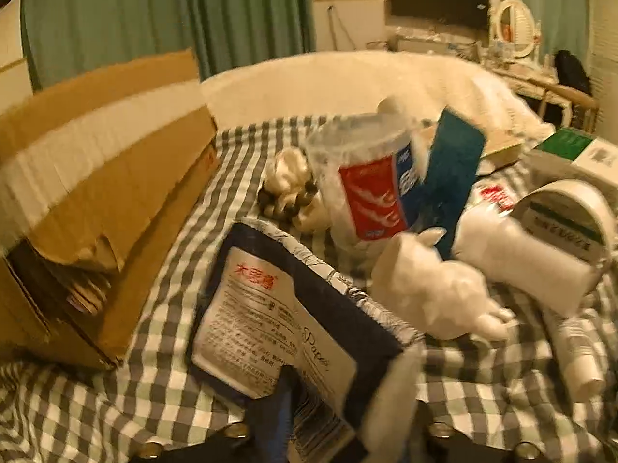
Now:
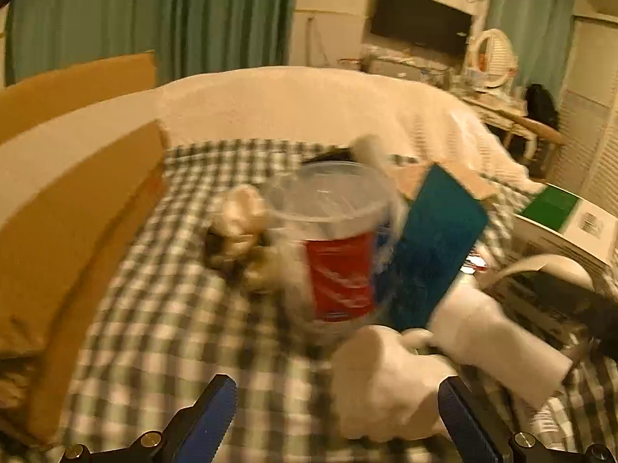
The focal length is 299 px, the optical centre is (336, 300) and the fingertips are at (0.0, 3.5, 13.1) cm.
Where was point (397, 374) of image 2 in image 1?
[414, 264]
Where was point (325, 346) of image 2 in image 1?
[368, 267]
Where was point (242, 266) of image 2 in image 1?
[293, 213]
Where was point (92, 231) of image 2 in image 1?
[159, 188]
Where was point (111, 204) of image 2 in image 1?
[173, 170]
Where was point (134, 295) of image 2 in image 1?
[198, 242]
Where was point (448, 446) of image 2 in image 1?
[482, 350]
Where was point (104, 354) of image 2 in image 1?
[172, 287]
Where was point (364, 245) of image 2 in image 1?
[389, 166]
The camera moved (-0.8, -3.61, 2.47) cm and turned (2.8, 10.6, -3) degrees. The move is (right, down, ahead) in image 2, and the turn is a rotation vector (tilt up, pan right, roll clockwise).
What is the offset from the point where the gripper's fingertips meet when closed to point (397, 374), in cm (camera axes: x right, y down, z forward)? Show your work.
Match in image 1: (414, 264)
Lens distortion: small
With the camera's turn undone = (414, 264) rotated by (-2.8, -10.6, 3) degrees = (358, 282)
Disparity in y = 282 - 374 = -92 px
Pixels from centre = 282 - 300 = -18 px
Depth = (focal length × move down - pixels from centre × move ahead) / disparity = (299 × (-3.61) - (-18) × 2.47) / (-92) = (-1079.39 - (-44.46)) / (-92) = -1034.93 / (-92) = 11.2 cm
Right of the camera = (x - centre x) × depth / focal length = (397 - 336) × 11.2 / 299 = 2.3 cm
Down from the camera = (y - centre y) × depth / focal length = (374 - 300) × 11.2 / 299 = 2.8 cm
Offset = (right, down, depth) - fingertips = (2.3, 2.8, 11.2) - (0.0, 3.5, 13.1) = (2.3, -0.7, -1.9) cm
Between the fingers? maybe
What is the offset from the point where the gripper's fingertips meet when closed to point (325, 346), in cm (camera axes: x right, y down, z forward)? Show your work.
Match in image 1: (368, 267)
Lens distortion: small
With the camera's turn undone = (368, 267) rotated by (-2.8, -10.6, 3) degrees = (314, 282)
Disparity in y = 282 - 346 = -64 px
Pixels from centre = 282 - 300 = -18 px
Depth = (focal length × move down - pixels from centre × move ahead) / disparity = (299 × (-3.61) - (-18) × 2.47) / (-64) = (-1079.39 - (-44.46)) / (-64) = -1034.93 / (-64) = 16.2 cm
Right of the camera = (x - centre x) × depth / focal length = (325 - 336) × 16.2 / 299 = -0.6 cm
Down from the camera = (y - centre y) × depth / focal length = (346 - 300) × 16.2 / 299 = 2.5 cm
Offset = (right, down, depth) - fingertips = (-0.6, 2.5, 16.2) - (0.0, 3.5, 13.1) = (-0.6, -1.0, 3.1) cm
Between the fingers? no
